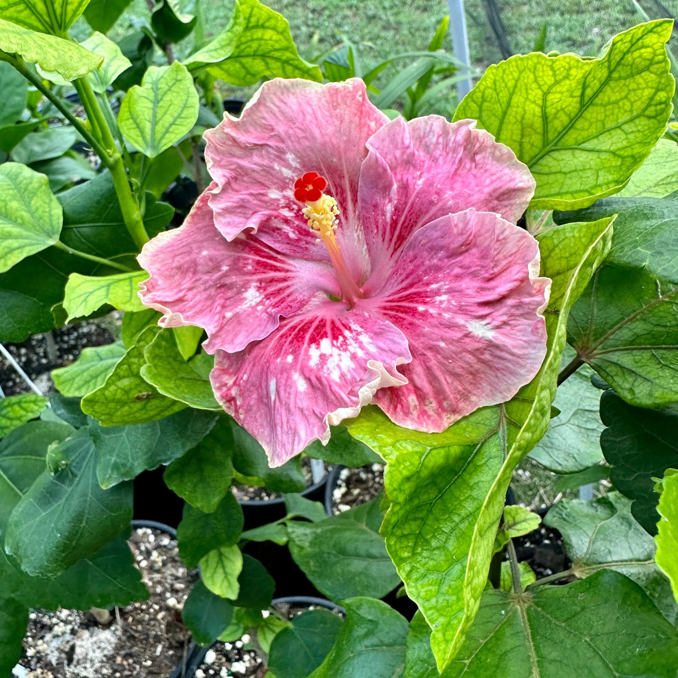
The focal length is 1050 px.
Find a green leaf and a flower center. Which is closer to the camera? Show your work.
Green leaf: at (472, 463), depth ≈ 38.3 cm
Flower center: at (325, 227), depth ≈ 42.5 cm
Depths: 38.3 < 42.5
Answer: green leaf
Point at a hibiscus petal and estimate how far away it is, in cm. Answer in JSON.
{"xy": [463, 317], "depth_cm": 38.9}
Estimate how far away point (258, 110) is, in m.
0.418
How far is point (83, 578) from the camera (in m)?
0.623
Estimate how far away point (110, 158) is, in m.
0.515
